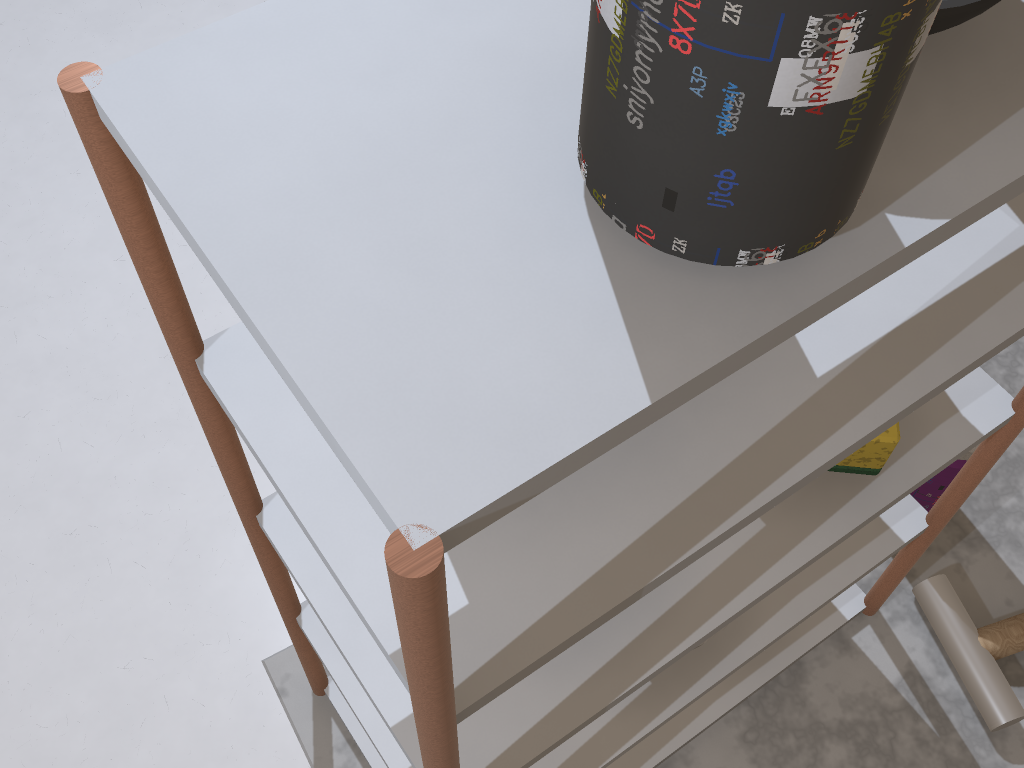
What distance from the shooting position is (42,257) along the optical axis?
188.9 cm

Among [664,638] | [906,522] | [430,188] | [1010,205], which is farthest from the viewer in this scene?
[906,522]

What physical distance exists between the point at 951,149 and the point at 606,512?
169 millimetres

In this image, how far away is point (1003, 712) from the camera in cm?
76.9

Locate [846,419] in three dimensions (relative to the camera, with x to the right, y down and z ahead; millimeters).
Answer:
(128, 14, 426)

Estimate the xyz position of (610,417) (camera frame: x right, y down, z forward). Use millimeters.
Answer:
(23, 8, 263)

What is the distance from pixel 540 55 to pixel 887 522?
1.574 ft

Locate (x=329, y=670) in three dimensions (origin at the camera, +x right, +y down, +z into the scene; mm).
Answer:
(-106, 167, 650)

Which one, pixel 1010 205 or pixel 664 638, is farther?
pixel 664 638

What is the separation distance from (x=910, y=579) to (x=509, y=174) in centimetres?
65.6

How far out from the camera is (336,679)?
2.123 ft

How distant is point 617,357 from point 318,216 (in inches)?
3.48

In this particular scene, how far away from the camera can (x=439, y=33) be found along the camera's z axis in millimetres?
335

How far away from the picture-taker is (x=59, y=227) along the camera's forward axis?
1.93m

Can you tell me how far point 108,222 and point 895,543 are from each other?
1.59m

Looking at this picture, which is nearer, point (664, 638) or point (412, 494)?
point (412, 494)

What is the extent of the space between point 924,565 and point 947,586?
3.8 cm

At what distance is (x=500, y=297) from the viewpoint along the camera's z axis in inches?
11.09

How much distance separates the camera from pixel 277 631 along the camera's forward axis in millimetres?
1543

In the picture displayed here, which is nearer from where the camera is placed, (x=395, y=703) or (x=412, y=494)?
(x=412, y=494)

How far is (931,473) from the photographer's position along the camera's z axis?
0.57m

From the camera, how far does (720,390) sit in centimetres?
43.2

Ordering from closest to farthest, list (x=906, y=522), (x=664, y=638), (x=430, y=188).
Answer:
(x=430, y=188) < (x=664, y=638) < (x=906, y=522)
